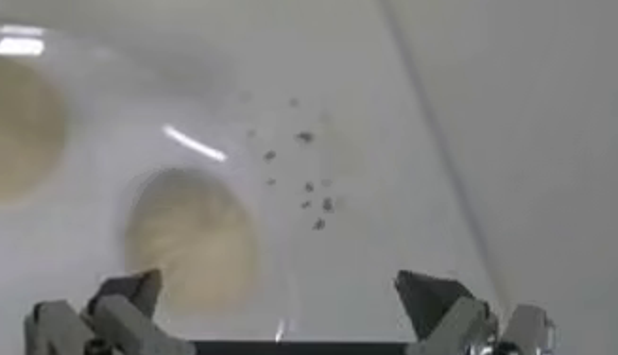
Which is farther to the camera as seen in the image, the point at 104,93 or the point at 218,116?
the point at 218,116

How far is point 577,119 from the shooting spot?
488 millimetres

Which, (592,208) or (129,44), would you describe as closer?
(129,44)

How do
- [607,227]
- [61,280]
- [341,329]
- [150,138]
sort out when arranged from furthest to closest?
[607,227] > [341,329] > [150,138] > [61,280]

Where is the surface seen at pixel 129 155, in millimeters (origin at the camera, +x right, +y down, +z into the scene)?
(-110, -13, 369)

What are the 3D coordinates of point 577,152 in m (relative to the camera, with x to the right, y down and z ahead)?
(0.203, -0.020, 0.492)

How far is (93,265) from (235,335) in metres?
0.098

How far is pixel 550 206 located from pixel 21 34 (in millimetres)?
412

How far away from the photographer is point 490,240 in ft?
1.732

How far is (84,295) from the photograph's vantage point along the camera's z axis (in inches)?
13.36

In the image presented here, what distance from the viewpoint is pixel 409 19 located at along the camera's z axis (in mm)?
535

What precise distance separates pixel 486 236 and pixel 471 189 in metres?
0.040

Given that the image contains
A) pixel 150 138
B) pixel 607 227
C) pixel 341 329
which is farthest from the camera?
pixel 607 227

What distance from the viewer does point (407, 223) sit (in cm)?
48.3

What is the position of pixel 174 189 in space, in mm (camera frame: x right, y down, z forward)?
(-84, 7, 381)

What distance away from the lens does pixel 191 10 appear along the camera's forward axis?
42.2cm

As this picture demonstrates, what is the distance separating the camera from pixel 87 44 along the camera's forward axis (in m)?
0.367

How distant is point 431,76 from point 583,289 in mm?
205

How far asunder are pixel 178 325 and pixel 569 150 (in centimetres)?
32.5

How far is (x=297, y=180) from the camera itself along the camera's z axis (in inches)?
17.18

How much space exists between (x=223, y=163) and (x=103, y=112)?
8.4cm

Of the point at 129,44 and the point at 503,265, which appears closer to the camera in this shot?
the point at 129,44

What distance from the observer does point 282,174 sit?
0.428 meters
